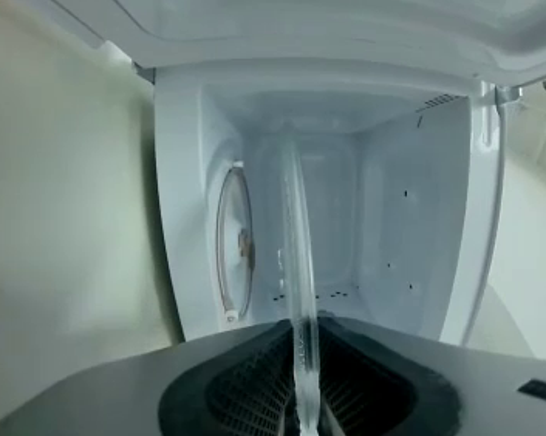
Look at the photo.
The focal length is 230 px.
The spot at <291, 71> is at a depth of 12.7 cm.
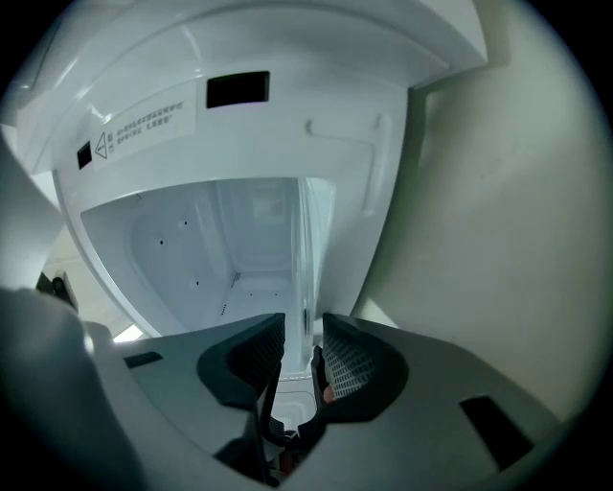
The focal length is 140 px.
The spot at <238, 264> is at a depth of 34.0 cm.
